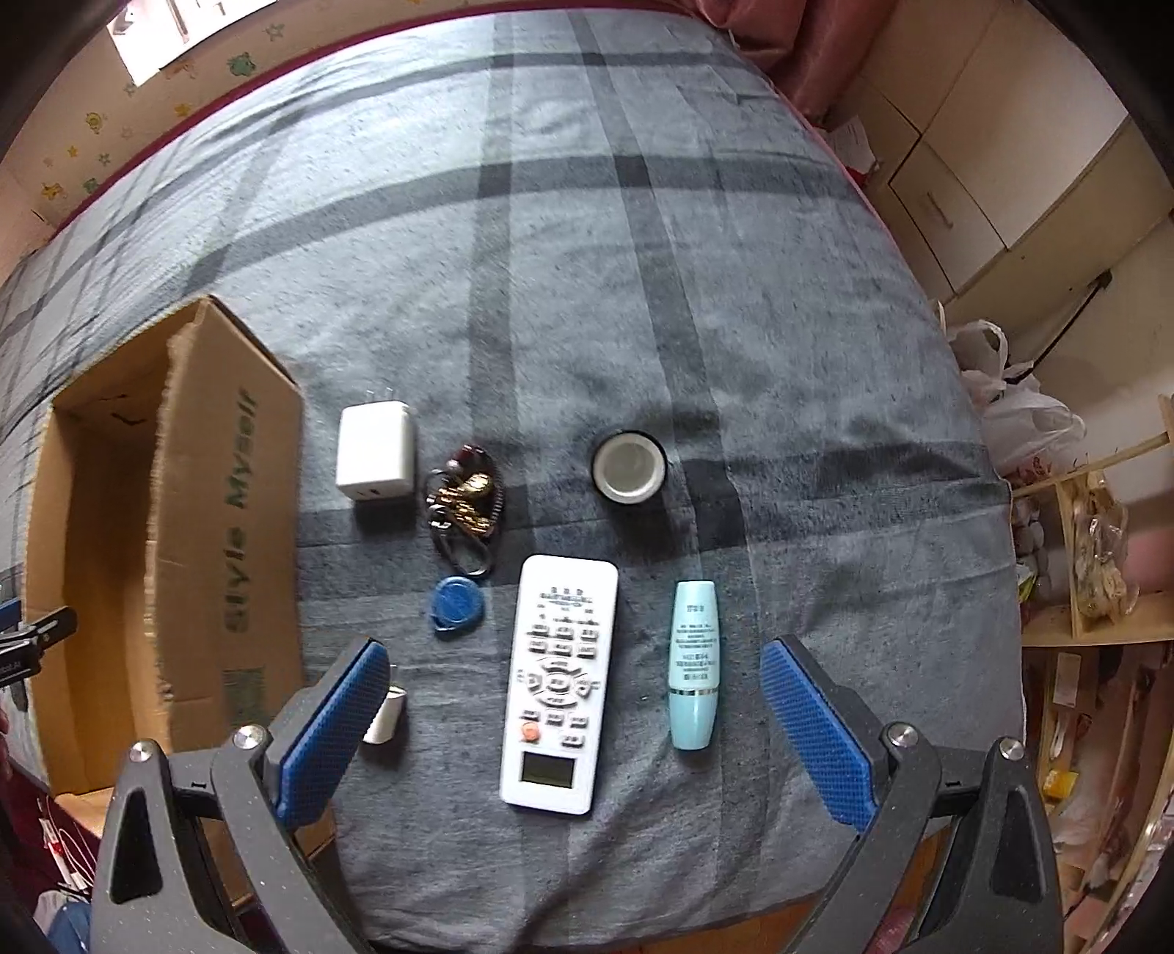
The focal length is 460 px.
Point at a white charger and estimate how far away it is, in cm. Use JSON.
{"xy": [376, 453], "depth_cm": 23.2}
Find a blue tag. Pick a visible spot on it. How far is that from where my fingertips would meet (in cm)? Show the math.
Where the fingertips would meet: pixel (582, 635), depth ≈ 12.9 cm
Blue tag: pixel (456, 604), depth ≈ 23.1 cm
Ahead = object depth − fingertip depth = 23.1 − 12.9 = 10.2 cm
Right of the fingertips ≈ -6.6 cm
Down from the fingertips ≈ 1.3 cm
Distance = √(ahead² + right² + down²) = √(10.2² + (-6.6)² + 1.3²) = 12.2 cm
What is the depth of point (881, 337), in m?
0.263
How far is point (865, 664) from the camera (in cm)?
21.7
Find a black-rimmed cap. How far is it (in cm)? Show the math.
Position in the image: (628, 464)
Opposite edges: (591, 468), (667, 468)
Span in pixels = 667 − 591 = 76 px
True span ≈ 3.7 cm
Depth = focal length × true span / span in pixels = 460 × 3.7 / 76 = 22.4 cm
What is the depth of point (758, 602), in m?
0.229
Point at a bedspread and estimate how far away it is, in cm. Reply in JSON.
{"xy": [588, 221], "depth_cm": 28.9}
